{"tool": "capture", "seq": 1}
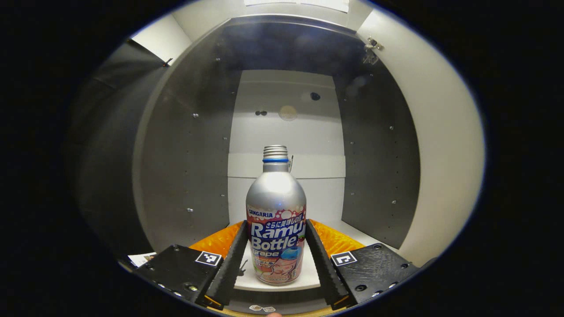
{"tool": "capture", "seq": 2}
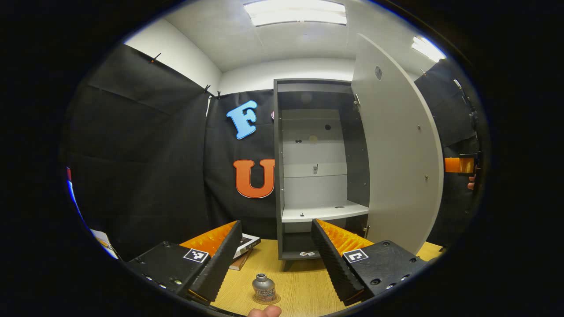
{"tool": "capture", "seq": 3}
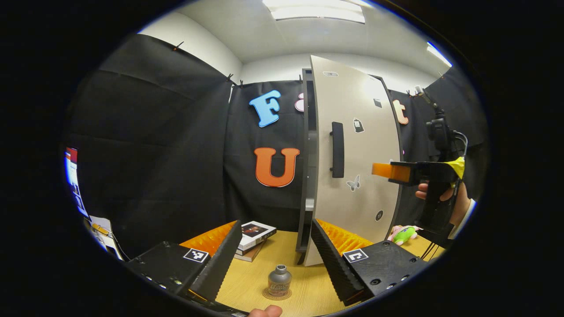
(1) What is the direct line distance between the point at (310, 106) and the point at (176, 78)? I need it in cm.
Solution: 84.1
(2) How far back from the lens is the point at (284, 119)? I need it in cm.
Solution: 98.6
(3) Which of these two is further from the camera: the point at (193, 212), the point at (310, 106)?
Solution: point at (193, 212)
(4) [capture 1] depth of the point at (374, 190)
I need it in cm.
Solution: 24.2
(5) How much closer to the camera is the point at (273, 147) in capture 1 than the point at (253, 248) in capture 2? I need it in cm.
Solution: 55.3
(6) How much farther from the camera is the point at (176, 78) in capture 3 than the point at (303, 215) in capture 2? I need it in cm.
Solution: 9.1
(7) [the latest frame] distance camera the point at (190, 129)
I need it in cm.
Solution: 74.0
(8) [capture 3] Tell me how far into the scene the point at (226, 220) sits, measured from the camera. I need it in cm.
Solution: 93.3
